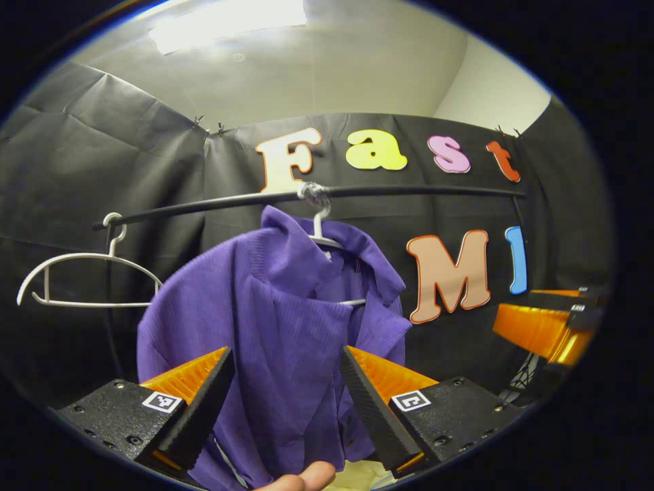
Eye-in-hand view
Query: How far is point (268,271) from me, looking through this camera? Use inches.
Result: 7.7 in
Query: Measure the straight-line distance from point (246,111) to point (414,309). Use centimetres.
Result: 199.6 cm
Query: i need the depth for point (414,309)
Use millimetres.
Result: 599 mm
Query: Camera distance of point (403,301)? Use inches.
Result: 23.9 in
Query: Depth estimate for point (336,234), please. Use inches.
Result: 11.3 in
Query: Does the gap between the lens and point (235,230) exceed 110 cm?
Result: no
